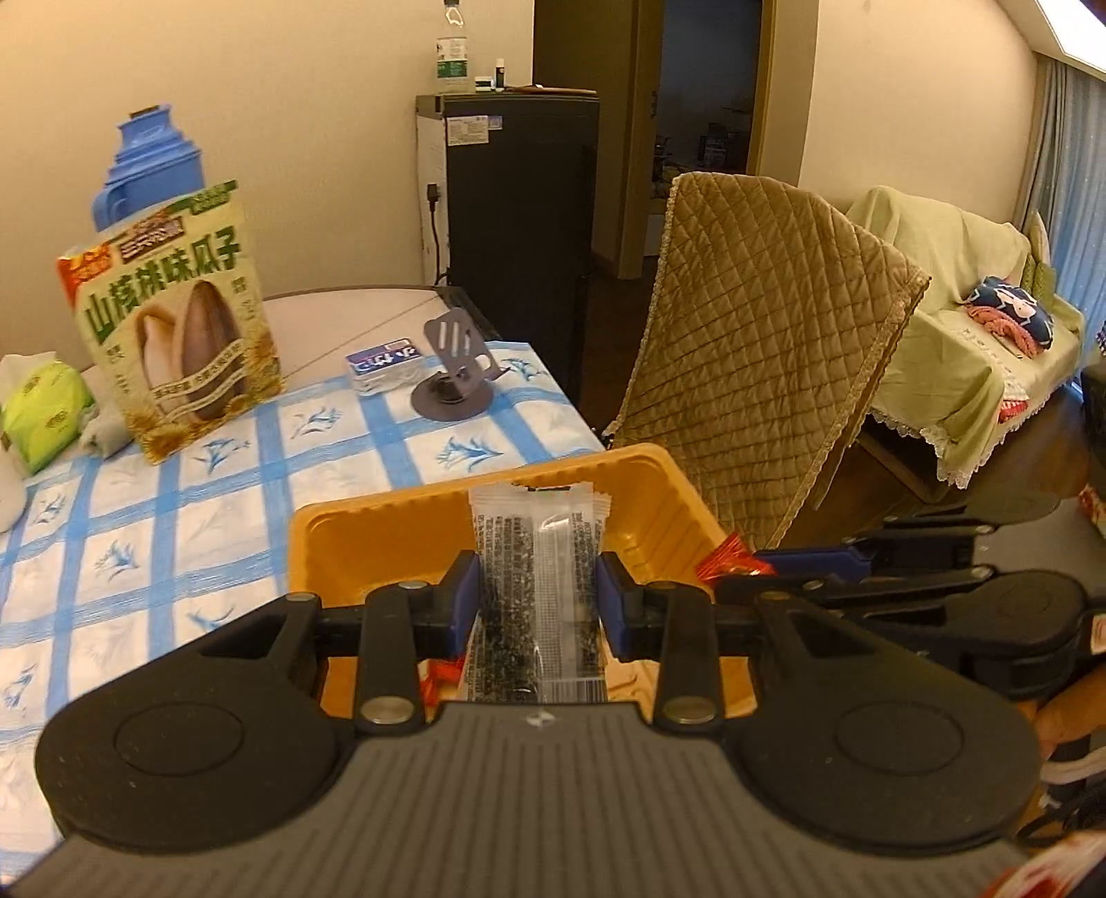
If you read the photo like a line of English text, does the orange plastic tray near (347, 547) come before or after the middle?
before
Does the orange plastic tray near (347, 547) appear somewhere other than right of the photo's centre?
yes
